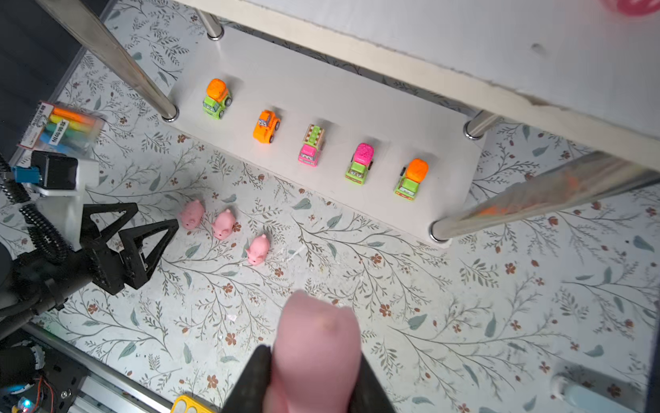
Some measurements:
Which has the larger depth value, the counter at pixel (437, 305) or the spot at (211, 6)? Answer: My answer is the counter at pixel (437, 305).
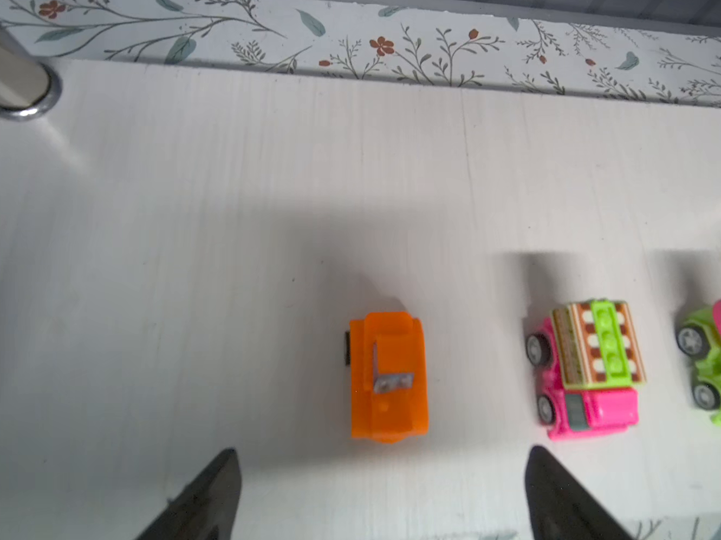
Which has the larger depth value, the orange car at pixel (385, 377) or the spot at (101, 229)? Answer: My answer is the spot at (101, 229).
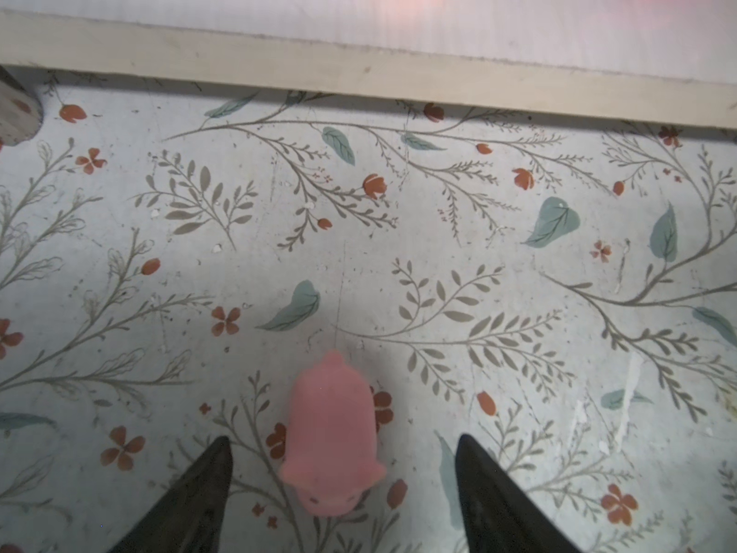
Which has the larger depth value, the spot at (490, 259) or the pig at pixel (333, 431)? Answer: My answer is the spot at (490, 259).
